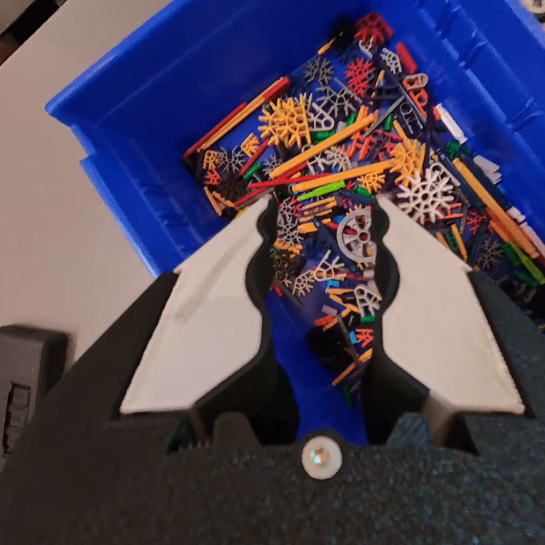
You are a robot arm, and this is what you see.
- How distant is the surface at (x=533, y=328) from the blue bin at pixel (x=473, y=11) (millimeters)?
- 168 mm
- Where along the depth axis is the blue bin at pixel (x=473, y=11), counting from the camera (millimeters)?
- 145 mm
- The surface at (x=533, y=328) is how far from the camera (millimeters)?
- 70 mm
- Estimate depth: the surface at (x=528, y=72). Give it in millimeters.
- 139 mm
